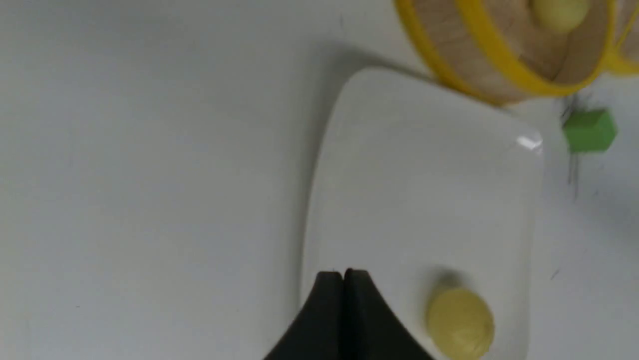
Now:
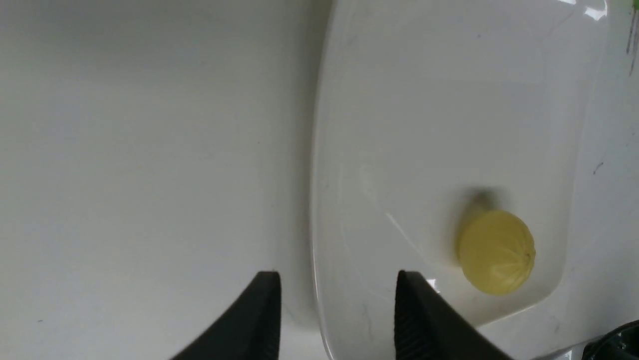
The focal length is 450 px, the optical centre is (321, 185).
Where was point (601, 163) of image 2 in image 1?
[557, 269]
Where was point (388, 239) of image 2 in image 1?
hidden
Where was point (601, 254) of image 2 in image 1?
[564, 358]
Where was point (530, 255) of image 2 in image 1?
[488, 327]
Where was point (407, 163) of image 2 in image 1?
[387, 233]
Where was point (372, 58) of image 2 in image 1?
[364, 147]
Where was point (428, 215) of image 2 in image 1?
[403, 282]
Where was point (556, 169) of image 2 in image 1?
[515, 266]
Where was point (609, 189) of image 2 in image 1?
[567, 295]
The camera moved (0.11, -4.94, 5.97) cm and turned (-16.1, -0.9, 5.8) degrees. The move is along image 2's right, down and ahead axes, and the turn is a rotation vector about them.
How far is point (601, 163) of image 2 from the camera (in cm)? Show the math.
In image 1: (557, 269)
Lens distortion: small
Corrected for the turn = (557, 269) rotated by (16.1, 0.9, -5.8) degrees = (566, 117)
Parallax in y = 117 - 163 = -46 px
Pixels from centre = 117 - 185 = -68 px
Depth = (focal length * move down - pixels from centre * move ahead) / parallax = (450 * (-4.94) - (-68) * 5.97) / (-46) = (-2223 - (-405.96)) / (-46) = -1817.04 / (-46) = 39.5 cm
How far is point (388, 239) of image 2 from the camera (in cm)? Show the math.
In image 1: hidden, so can't triangulate
Depth ≈ 26.8 cm
